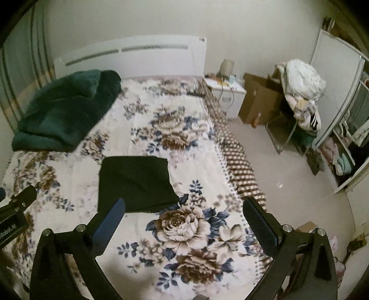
the nightstand located at 226,90 depth value = 132.5 cm
the surface at 254,248 z distance from camera = 38.1 cm
distance from the surface at 267,105 to the nightstand located at 226,90 = 61.2 cm
more remote of the surface at 245,223 and the surface at 140,83 = the surface at 140,83
the surface at 267,105 distance from viewpoint = 147.0 cm
the surface at 200,273 distance to camera = 32.7 cm
measured depth of the surface at 285,158 = 137.6 cm
the surface at 221,262 depth value = 35.2 cm
